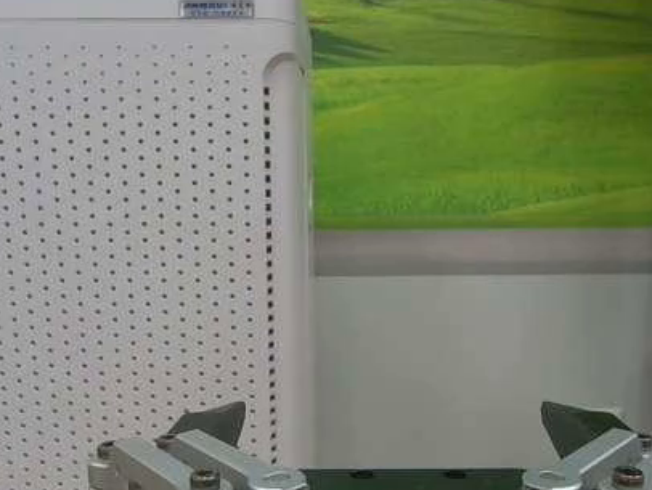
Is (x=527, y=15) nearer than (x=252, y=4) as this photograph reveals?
No

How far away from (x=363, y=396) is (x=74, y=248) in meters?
0.685

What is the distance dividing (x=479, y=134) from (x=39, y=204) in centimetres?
74.1

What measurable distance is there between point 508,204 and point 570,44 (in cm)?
29.4

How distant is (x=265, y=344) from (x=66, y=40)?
341 mm

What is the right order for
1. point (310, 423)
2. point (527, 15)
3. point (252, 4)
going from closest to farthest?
point (252, 4) < point (310, 423) < point (527, 15)

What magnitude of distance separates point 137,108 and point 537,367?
85.3 centimetres

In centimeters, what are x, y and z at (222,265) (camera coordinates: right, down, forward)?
(-10.0, 2.1, 62.0)

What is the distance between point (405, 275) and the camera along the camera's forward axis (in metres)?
1.136

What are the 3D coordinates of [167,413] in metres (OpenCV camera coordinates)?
(-0.158, 0.170, 0.637)

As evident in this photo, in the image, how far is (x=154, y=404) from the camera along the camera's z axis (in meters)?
0.638

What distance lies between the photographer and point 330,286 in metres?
1.147

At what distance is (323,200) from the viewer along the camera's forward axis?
1.107 metres

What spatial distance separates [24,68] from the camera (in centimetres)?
61.0

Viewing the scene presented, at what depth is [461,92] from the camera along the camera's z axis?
1095mm

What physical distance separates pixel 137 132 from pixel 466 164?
65.6 cm

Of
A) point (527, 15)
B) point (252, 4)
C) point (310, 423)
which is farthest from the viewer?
point (527, 15)

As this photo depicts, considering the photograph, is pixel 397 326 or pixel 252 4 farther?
pixel 397 326

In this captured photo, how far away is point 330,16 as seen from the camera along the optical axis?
3.596 ft

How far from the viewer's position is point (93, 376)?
0.638 meters

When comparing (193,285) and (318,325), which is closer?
(193,285)

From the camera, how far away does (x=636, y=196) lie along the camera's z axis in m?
1.094

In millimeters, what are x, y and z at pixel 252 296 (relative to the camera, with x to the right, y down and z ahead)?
(-71, 51, 622)
